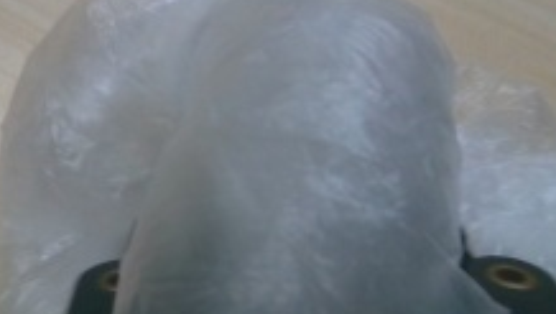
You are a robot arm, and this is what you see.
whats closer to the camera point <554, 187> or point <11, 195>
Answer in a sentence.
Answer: Pretty sure it's point <11, 195>.
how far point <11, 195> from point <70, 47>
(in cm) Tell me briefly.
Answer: Close to 3.7 cm.
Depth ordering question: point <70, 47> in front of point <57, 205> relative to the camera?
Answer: No.
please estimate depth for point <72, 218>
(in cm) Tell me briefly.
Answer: Around 9.4 cm.
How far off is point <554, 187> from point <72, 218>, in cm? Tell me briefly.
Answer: 10.3 cm or so.
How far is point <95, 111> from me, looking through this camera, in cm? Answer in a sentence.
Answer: Its depth is about 10.6 cm.
